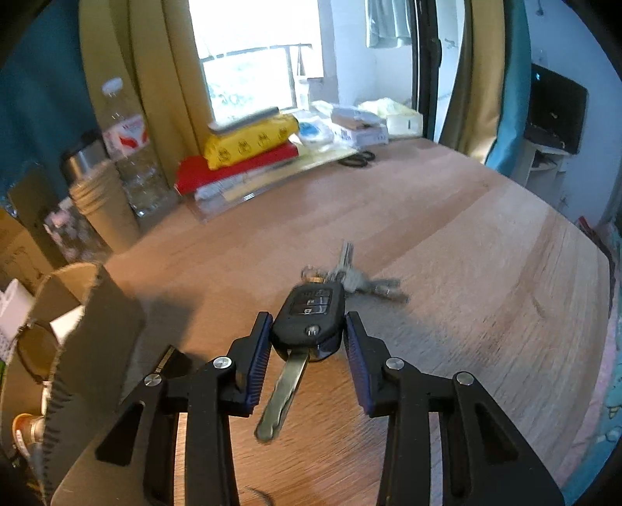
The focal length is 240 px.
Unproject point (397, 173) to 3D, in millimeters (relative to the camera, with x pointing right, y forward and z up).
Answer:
(123, 300, 112)

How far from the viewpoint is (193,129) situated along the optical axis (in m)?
0.333

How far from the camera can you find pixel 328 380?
13.4 cm

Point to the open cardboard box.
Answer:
[97,311]

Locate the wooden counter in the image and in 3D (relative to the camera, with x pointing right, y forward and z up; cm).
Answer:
(466, 234), at (16.2, 20.4, 2.1)

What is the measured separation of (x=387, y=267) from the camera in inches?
7.52

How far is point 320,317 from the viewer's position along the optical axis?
11.0cm

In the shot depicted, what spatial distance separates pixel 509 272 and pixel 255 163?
13.02 inches

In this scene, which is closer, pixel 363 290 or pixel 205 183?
pixel 363 290

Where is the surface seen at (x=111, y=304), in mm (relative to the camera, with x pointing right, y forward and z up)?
(-150, 136, -38)

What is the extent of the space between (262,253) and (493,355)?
21.3 cm

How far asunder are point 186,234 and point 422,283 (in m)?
0.257

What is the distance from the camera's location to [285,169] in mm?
323

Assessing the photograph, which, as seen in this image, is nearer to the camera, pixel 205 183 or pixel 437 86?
pixel 205 183

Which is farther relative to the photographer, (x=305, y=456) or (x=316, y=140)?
(x=316, y=140)

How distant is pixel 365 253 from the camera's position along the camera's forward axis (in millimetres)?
205

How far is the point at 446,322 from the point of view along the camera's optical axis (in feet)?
0.485

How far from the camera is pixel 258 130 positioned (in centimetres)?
28.9

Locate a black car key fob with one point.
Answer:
(311,317)

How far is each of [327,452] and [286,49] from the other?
2361mm
